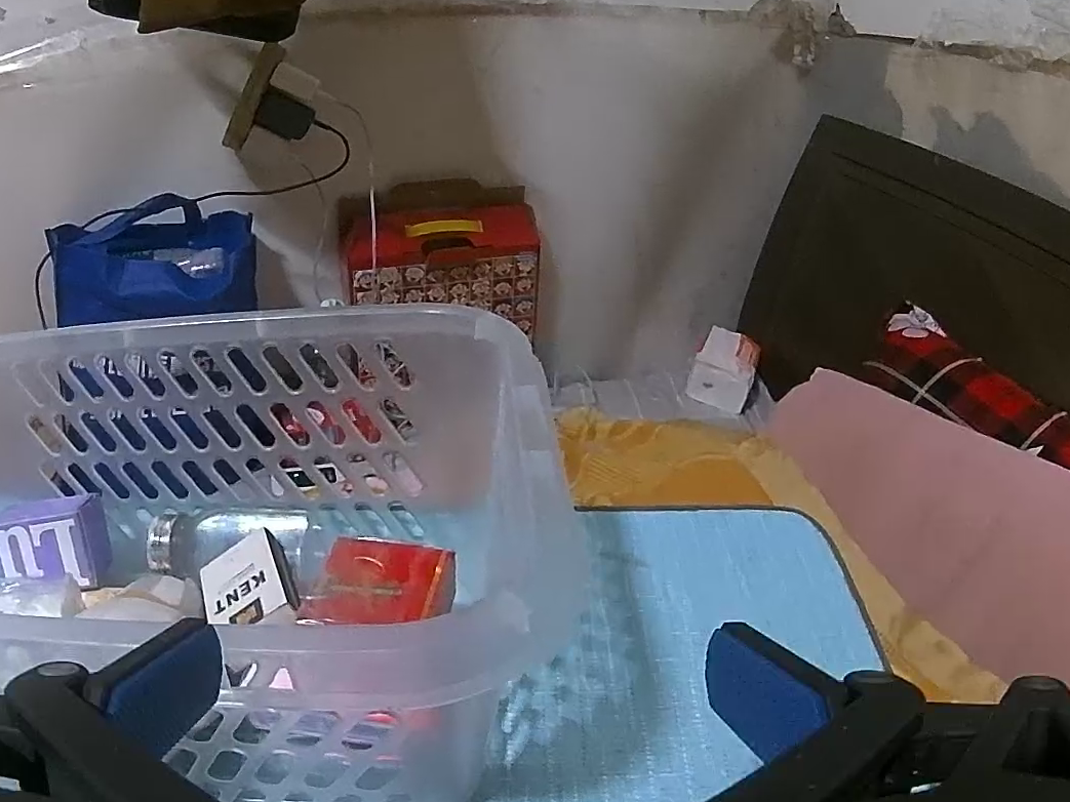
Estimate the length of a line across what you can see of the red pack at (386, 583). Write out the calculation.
Physical size ≈ 5.0 cm
Edge pixels: (319, 580), (454, 586)
Size in the image = √((454 - 319)² + (586 - 580)²) = 135 px
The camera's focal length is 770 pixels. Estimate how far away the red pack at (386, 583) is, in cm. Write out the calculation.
Depth = focal length × physical size / size in the image = 770 × 5.0 / 135 = 28.5 cm
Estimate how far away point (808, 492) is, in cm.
71.3
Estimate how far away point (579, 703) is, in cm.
29.7
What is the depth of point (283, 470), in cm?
33.9
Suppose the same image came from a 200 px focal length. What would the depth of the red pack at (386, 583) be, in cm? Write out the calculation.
Depth = focal length × physical size / size in the image = 200 × 5.0 / 135 = 7.4 cm
